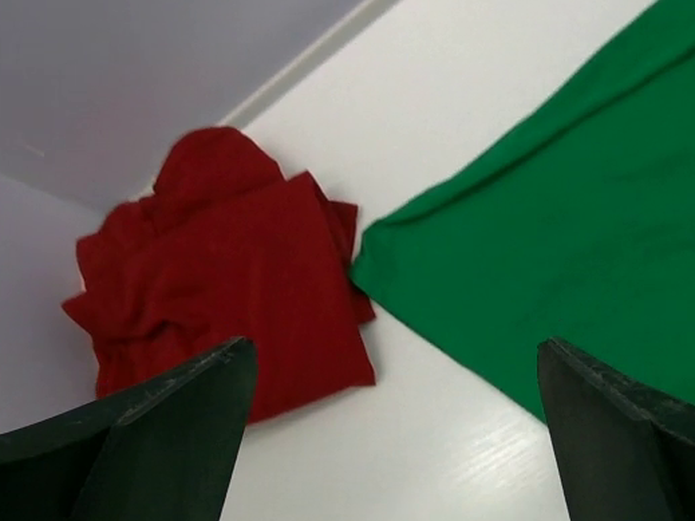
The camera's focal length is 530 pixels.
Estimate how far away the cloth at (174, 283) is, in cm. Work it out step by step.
Real size ≈ 24.6 cm
Edge pixels: (67, 300), (351, 256)
Apparent size = √((351 − 67)² + (300 − 256)²) = 287 px
Depth = focal length × real size ÷ apparent size = 530 × 24.6 ÷ 287 = 45.4 cm
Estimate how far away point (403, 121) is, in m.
0.480
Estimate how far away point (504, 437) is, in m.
0.376
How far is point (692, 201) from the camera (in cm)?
36.5
